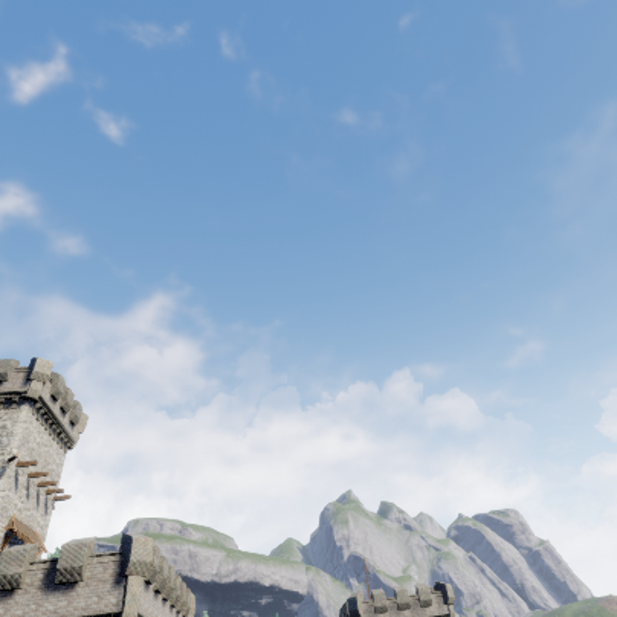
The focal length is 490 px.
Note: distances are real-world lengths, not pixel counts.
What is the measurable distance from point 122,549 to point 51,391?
736 inches

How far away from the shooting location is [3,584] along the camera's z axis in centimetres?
2809

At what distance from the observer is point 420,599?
2228 inches

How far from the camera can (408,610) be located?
185ft

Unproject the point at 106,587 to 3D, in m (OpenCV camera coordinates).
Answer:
(-10.56, 14.49, 28.45)

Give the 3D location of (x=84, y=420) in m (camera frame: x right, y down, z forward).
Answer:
(-21.36, 10.33, 50.25)

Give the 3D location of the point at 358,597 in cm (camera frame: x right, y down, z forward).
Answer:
(580, 3095, 5666)

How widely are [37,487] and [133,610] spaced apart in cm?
1900

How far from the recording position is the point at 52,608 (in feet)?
91.4

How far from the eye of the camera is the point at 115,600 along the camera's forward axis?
2810 centimetres

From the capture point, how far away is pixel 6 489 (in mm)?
37536

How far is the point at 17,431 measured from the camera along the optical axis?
39298mm

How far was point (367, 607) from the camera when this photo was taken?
56.5 meters

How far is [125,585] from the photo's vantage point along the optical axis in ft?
93.2
